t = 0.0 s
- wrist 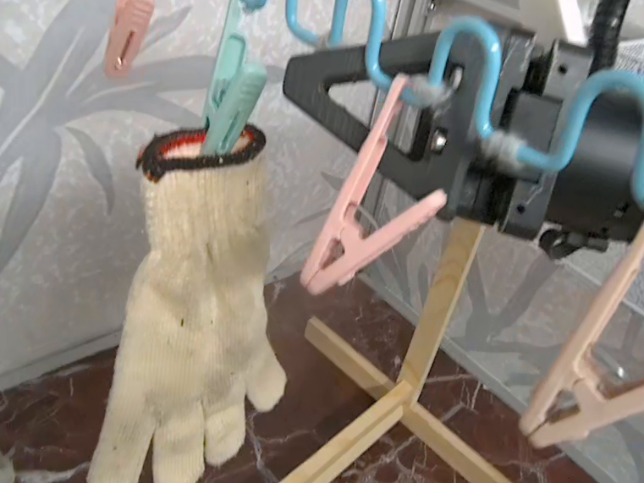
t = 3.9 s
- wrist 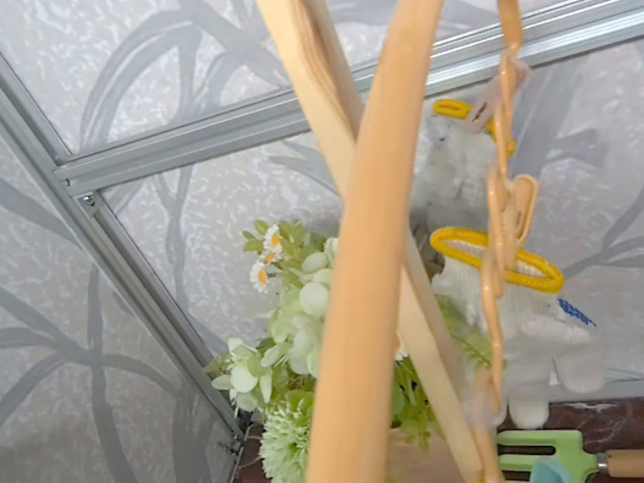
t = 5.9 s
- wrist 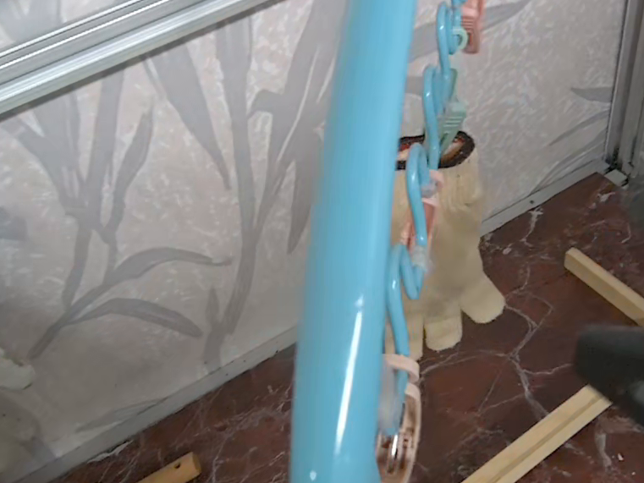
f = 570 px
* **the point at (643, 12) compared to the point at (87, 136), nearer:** The point at (87, 136).
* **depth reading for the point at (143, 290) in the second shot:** 67.9cm.
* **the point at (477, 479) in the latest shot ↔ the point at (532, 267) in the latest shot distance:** 27.2cm.
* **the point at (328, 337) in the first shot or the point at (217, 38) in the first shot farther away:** The point at (328, 337) in the first shot.
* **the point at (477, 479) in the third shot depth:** 48.9cm.
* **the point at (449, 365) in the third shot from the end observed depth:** 67.9cm.
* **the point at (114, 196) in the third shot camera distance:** 51.8cm.
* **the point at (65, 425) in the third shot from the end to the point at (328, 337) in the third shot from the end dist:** 27.3cm.
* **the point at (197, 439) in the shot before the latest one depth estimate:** 76.3cm.
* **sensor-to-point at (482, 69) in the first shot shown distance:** 19.1cm.
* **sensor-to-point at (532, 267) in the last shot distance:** 67.3cm.
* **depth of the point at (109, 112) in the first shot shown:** 51.2cm.
